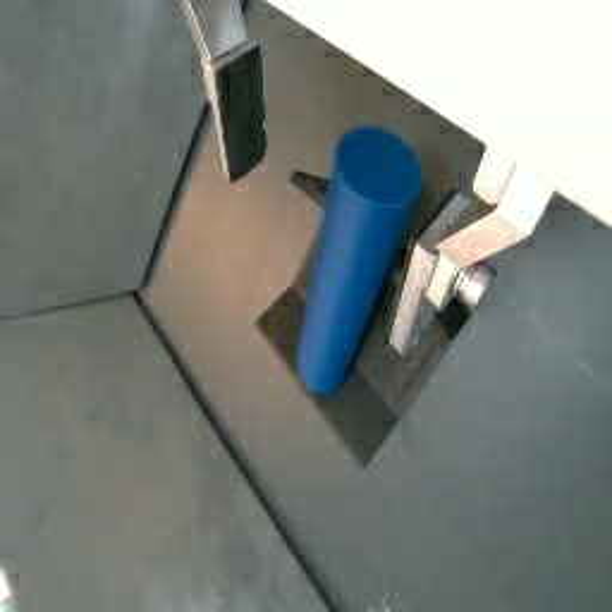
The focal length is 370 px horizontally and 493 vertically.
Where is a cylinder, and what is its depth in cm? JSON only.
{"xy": [376, 180], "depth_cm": 16.3}
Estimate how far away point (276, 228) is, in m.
0.330
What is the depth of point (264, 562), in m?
0.338
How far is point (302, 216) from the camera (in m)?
0.315
